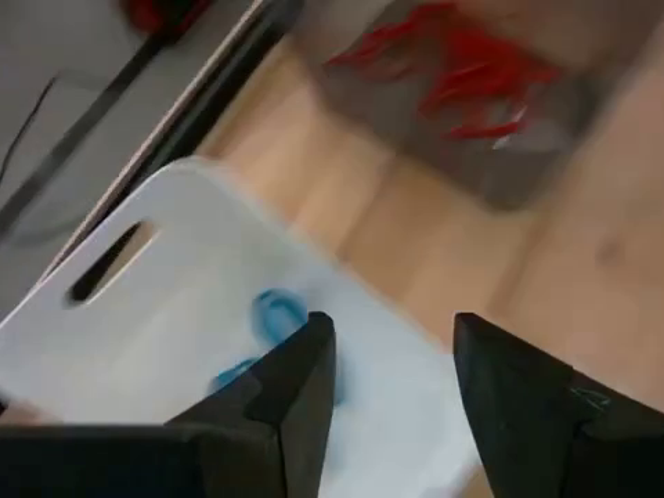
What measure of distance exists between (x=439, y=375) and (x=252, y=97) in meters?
0.239

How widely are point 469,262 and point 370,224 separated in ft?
0.217

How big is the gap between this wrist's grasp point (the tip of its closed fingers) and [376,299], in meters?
0.160

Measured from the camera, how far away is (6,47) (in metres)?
1.748

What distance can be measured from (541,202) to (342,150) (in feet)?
0.442

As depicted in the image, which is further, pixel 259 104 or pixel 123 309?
pixel 259 104

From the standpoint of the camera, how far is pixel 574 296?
0.814 feet

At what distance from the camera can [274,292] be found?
27.5 centimetres

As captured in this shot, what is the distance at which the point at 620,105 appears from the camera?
284mm

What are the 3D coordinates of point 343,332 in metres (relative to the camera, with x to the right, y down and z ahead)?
(0.007, 0.049, 0.262)

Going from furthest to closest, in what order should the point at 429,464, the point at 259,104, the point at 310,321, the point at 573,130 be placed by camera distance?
1. the point at 259,104
2. the point at 573,130
3. the point at 429,464
4. the point at 310,321

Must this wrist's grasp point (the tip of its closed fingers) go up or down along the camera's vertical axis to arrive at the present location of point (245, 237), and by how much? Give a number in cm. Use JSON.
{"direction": "up", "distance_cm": 2.7}

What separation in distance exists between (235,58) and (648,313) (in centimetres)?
31.6

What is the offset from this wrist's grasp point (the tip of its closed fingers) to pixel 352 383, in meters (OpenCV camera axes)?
(-0.004, 0.056, 0.143)

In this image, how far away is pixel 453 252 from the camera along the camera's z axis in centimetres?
27.1

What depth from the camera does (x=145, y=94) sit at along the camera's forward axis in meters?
1.537

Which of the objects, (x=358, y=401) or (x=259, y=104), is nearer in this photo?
(x=358, y=401)

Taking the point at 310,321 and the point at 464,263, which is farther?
the point at 464,263

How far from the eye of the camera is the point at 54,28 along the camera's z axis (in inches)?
68.49

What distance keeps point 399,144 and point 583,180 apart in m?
0.118

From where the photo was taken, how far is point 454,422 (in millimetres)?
235

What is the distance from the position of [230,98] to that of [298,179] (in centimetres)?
8.9

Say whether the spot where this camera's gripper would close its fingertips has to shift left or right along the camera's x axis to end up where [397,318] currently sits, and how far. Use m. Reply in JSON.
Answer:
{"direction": "right", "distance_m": 0.023}

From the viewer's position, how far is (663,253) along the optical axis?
247 mm

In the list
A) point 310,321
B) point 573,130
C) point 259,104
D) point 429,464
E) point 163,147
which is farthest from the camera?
point 259,104

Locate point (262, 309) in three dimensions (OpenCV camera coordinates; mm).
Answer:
(-41, 36, 268)

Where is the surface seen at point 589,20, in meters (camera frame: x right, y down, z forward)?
(0.177, -0.157, 0.297)
